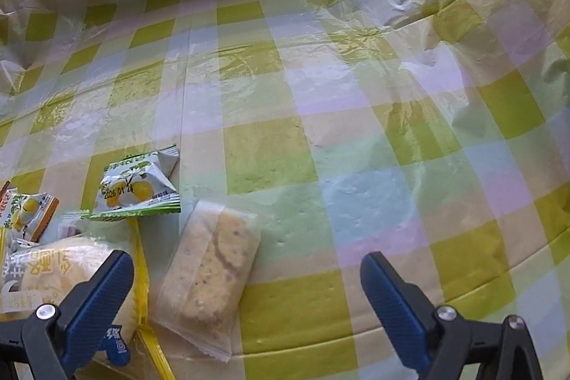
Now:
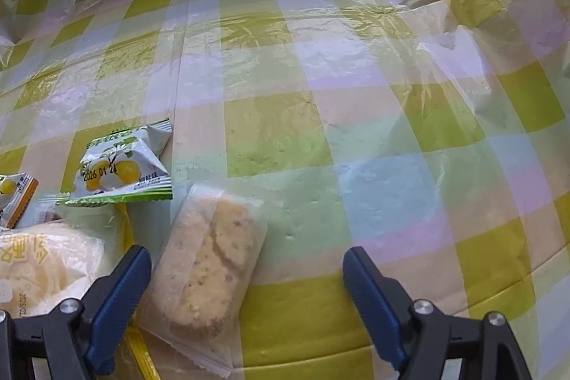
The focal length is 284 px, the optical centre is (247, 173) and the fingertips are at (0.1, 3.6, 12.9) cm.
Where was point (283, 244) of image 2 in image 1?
[275, 250]
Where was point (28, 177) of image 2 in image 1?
[49, 197]
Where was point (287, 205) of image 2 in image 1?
[278, 216]
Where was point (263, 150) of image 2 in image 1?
[257, 170]
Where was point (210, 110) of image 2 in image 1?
[212, 136]
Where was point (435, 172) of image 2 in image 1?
[412, 183]
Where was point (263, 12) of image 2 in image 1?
[257, 41]
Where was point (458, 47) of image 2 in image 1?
[439, 63]
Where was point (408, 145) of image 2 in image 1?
[386, 160]
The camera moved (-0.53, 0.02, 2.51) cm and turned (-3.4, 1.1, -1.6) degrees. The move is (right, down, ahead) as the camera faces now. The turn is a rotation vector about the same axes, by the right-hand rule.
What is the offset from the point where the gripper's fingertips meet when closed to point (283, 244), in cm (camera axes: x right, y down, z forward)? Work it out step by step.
In image 1: (275, 250)
Lens distortion: small
Without the rotation = (275, 250) rotated by (3.4, -1.1, 1.6) degrees = (267, 233)
Parallax in x = 267 - 283 = -16 px
Pixels from centre = 267 - 247 = 20 px
Depth = (focal length * move right - pixels from centre * move ahead) / parallax = (284 * (-0.53) - 20 * 2.51) / (-16) = (-150.52 - 50.2) / (-16) = -200.72 / (-16) = 12.5 cm
Right of the camera = (x - centre x) * depth / focal length = (283 - 247) * 12.5 / 284 = 1.6 cm
Down from the camera = (y - centre y) * depth / focal length = (244 - 173) * 12.5 / 284 = 3.1 cm
Offset = (right, down, depth) - fingertips = (1.6, 3.1, 12.5) - (0.1, 3.6, 12.9) = (1.5, -0.5, -0.4) cm
Between the fingers? yes
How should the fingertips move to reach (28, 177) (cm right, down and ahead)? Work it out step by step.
In image 1: (49, 197)
Lens distortion: too large to triangulate
Estimated depth ≈ 15.8 cm
Right of the camera ≈ -15.7 cm
Down from the camera ≈ 0.3 cm
Offset = (right, down, depth) - fingertips = (-15.7, 0.3, 15.8) - (0.1, 3.6, 12.9) = (-15.8, -3.3, 2.9) cm
Between the fingers? no
